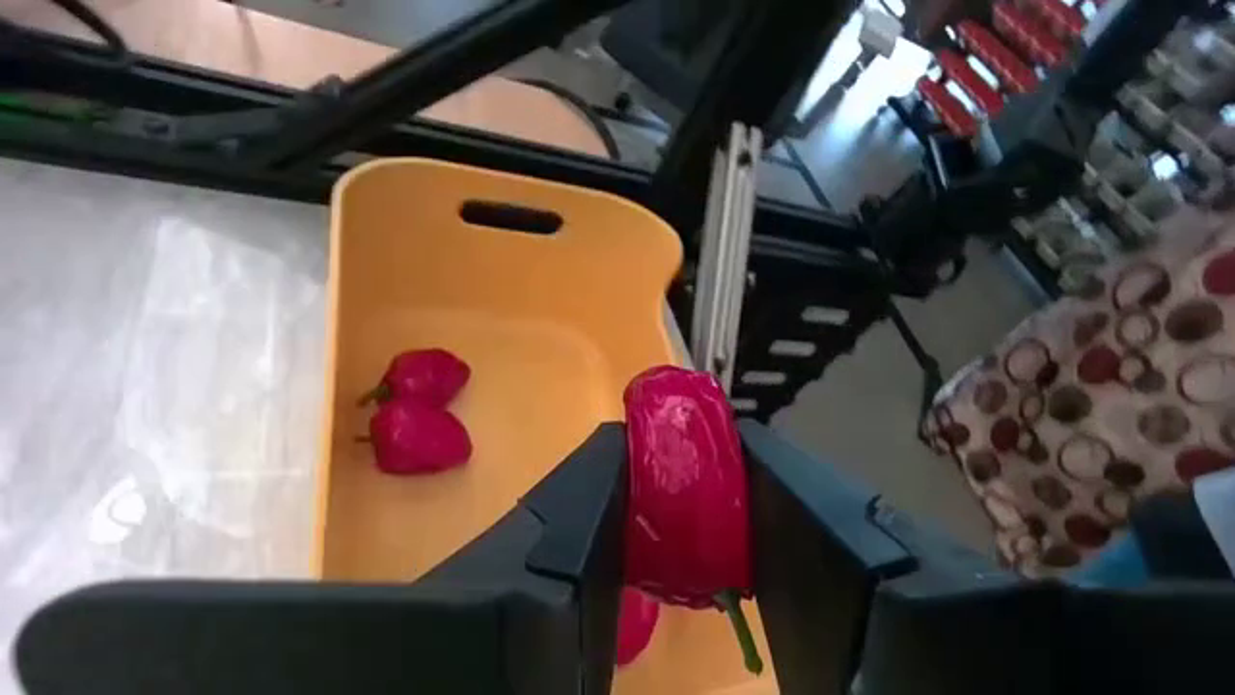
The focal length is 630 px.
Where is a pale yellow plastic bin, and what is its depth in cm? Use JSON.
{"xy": [537, 302], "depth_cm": 31.0}
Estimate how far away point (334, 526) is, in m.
0.218
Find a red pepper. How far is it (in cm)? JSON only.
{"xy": [427, 375], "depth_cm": 25.4}
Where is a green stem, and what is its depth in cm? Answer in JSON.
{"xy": [726, 599], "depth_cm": 9.0}
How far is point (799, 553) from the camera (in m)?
0.076
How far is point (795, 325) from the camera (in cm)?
49.2
